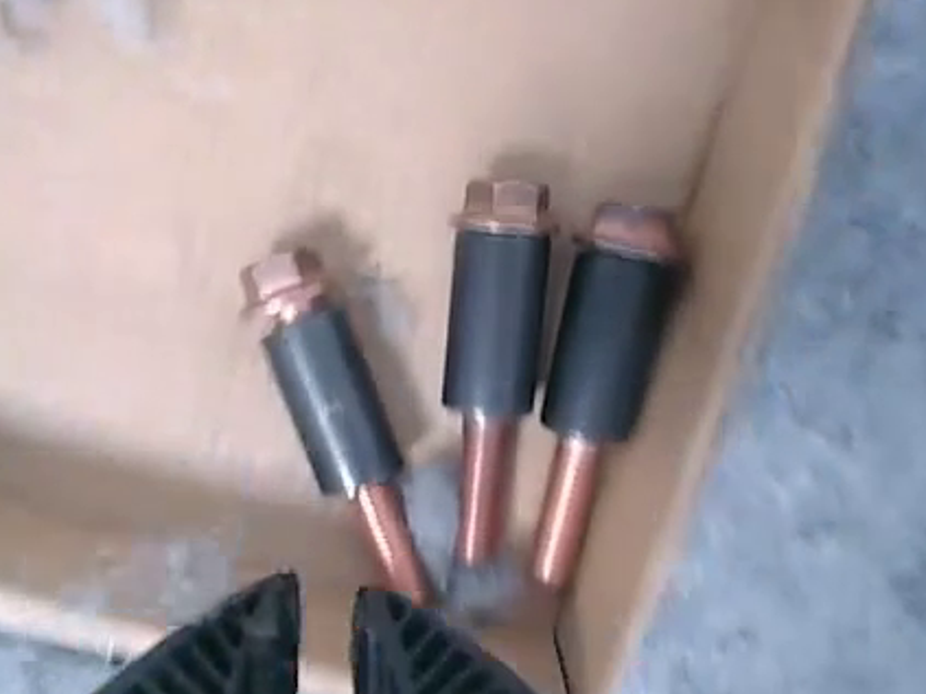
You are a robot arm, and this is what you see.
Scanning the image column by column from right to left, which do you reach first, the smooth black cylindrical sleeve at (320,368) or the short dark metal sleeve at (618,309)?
the short dark metal sleeve

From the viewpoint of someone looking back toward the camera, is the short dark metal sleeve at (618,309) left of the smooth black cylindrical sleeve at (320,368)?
yes

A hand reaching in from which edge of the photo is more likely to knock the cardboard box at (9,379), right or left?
left

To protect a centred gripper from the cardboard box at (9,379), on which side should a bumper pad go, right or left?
left

